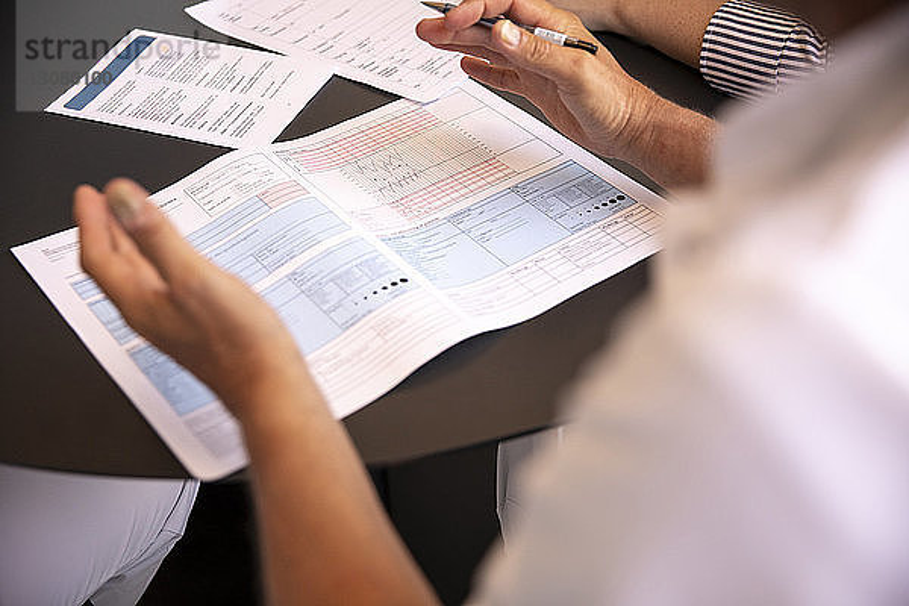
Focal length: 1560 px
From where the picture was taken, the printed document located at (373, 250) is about 101.4cm away.
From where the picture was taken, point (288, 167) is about 110.4cm away.
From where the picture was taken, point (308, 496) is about 78.7cm away.
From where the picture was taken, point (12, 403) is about 92.8cm away.
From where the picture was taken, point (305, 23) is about 131.6cm away.
